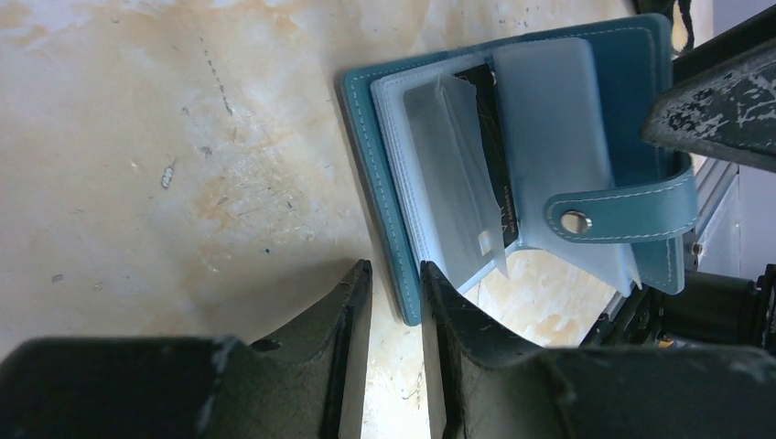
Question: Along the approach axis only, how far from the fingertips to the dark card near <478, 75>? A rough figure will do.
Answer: 3 inches

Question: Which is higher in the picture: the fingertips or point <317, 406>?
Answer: the fingertips

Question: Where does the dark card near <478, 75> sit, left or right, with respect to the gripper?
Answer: right

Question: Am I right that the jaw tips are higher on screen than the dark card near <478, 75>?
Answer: no

